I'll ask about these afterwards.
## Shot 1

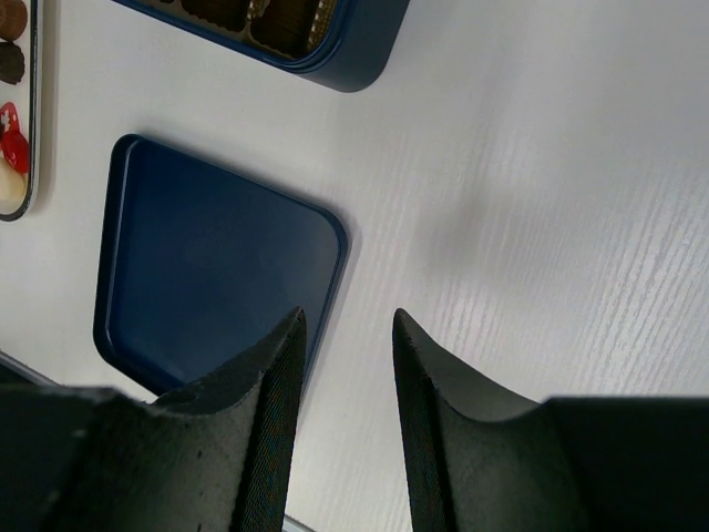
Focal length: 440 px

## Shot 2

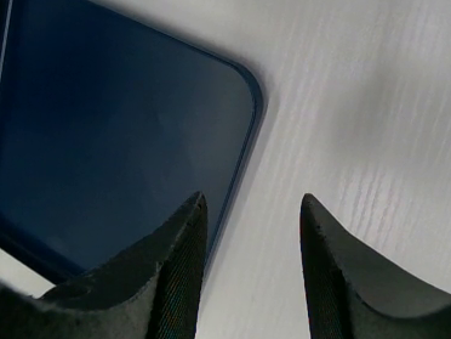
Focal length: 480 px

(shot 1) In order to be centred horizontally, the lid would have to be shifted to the right.
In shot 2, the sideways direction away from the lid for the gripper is right.
